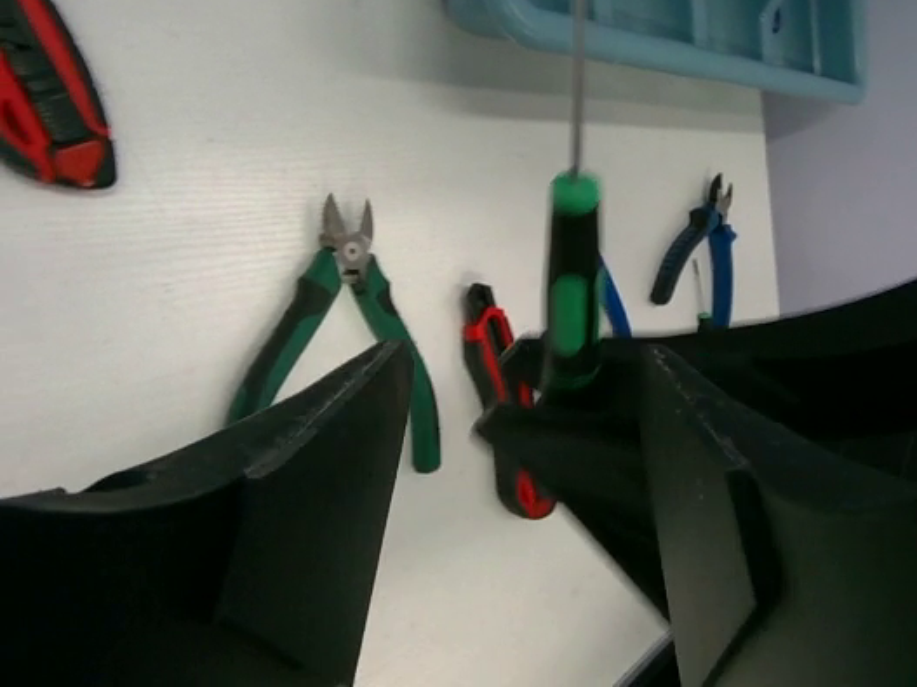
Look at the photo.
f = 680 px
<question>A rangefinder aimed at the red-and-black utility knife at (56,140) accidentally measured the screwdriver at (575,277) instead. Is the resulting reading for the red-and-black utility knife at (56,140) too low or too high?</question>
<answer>too low</answer>
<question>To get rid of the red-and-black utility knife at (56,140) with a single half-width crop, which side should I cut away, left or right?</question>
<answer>left</answer>
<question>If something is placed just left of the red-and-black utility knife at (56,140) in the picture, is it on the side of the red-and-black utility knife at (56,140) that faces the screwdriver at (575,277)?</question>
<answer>no</answer>
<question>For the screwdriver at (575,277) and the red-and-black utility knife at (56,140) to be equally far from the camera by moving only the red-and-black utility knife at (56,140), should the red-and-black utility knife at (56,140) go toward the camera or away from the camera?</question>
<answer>toward the camera</answer>
